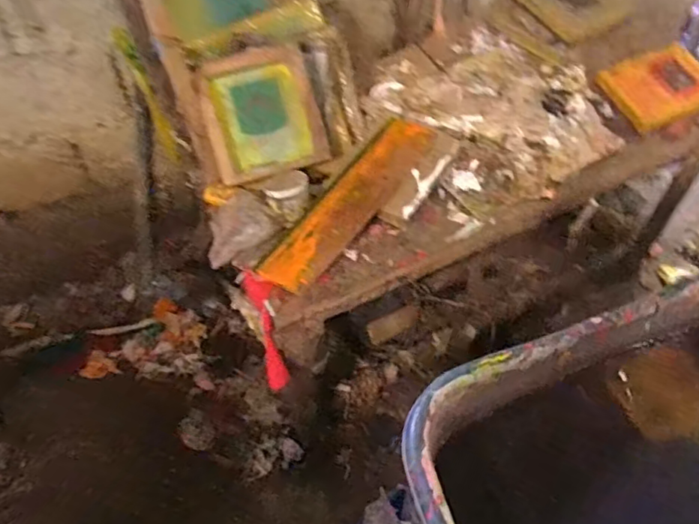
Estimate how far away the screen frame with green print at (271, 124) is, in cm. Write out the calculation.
Edge pixels: (246, 49), (282, 172)
True size ≈ 29.2 cm
Size in pixels = √((282 − 246)² + (172 − 49)²) = 128 px
Focal length ≈ 570 px
Distance from the camera = focal length × true size / size in pixels = 570 × 29.2 / 128 = 130.0 cm
